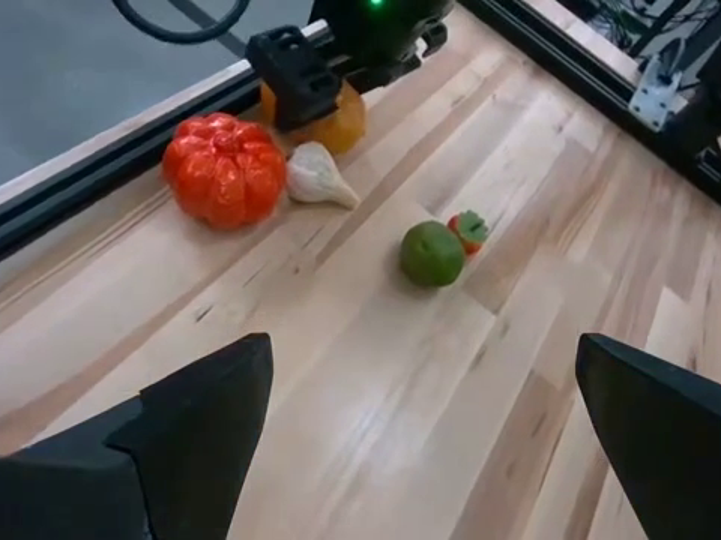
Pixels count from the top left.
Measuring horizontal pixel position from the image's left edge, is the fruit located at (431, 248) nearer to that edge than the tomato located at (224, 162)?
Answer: no
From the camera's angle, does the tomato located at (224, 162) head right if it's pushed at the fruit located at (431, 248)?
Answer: yes
